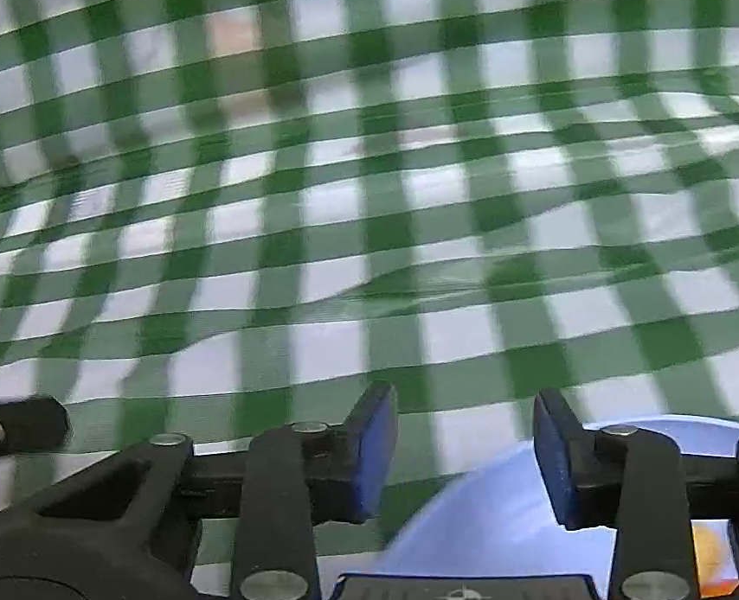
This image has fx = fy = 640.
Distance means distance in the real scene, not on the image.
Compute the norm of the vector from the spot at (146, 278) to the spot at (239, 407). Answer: Approx. 4.8 inches
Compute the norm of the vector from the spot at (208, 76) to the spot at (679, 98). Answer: Approx. 13.0 inches
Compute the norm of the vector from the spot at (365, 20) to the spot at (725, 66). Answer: Approx. 10.5 inches
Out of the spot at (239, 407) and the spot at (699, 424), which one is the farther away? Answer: The spot at (239, 407)
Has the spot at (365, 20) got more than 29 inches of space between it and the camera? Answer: No
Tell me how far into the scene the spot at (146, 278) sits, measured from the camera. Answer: Approx. 14.4 inches
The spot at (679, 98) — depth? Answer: Approx. 15.7 inches
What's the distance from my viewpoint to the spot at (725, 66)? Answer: Approx. 15.8 inches
